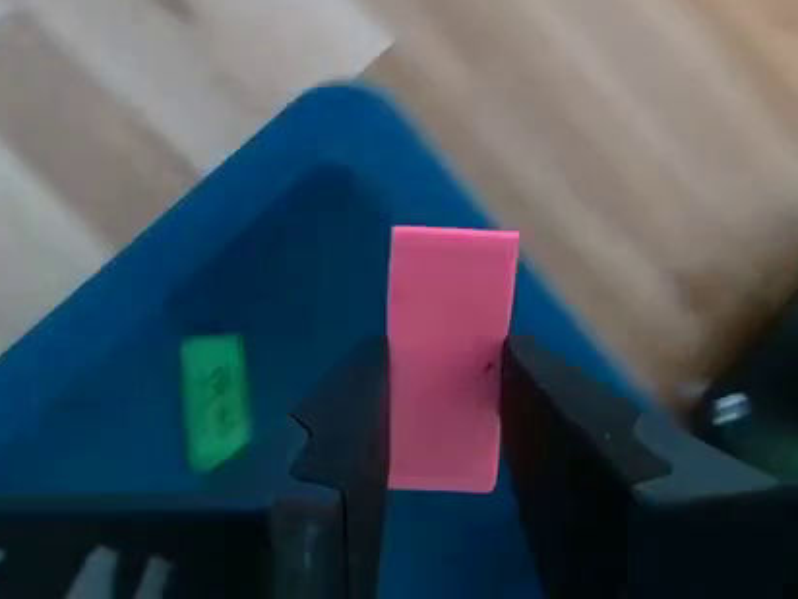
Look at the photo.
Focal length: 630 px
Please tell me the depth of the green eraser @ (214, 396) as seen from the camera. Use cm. 22.7 cm
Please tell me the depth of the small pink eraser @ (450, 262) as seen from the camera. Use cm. 9.5 cm
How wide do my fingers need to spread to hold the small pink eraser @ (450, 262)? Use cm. 1.7 cm
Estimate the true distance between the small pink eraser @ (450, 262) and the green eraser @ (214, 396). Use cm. 15.9 cm
